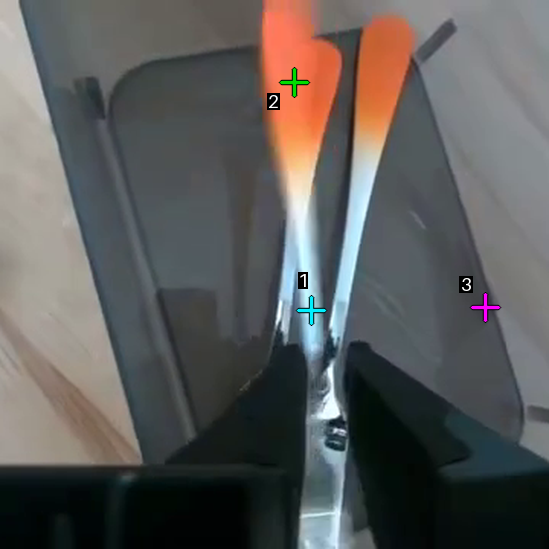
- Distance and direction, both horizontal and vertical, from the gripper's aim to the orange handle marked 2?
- left: 0.7 cm, up: 5.9 cm
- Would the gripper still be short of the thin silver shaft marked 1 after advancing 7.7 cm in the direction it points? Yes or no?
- no
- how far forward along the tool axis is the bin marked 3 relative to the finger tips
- 8.2 cm
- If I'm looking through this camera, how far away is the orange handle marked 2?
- 17.6 cm
